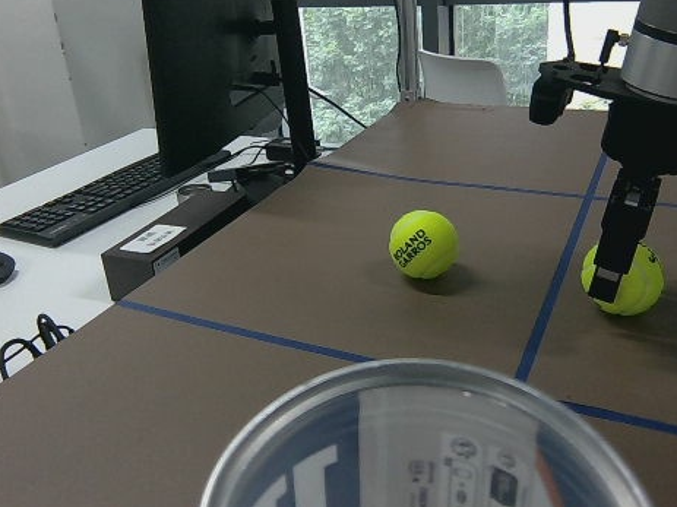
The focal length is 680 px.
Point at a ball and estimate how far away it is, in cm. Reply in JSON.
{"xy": [421, 243], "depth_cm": 65.2}
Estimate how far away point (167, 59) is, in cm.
86.3
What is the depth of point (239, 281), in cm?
70.4
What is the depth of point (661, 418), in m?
0.48
